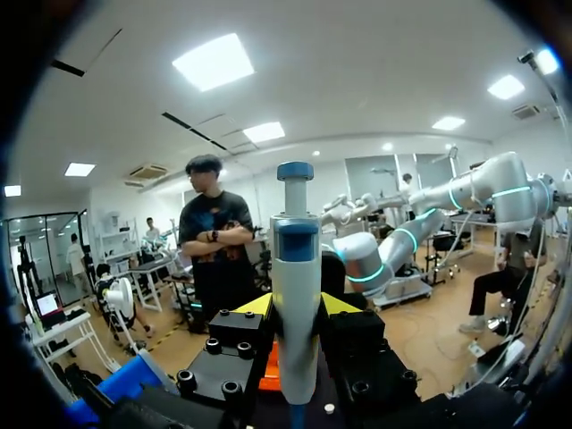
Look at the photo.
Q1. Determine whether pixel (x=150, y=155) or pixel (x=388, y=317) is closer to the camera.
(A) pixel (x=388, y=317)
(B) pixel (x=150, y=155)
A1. A

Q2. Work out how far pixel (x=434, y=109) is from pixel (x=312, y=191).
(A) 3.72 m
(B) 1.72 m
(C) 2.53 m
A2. A

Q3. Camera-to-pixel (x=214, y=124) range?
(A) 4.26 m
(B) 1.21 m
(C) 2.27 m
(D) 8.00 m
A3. C

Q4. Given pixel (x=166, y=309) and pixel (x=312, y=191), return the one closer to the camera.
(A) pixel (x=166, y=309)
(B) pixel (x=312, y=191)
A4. A

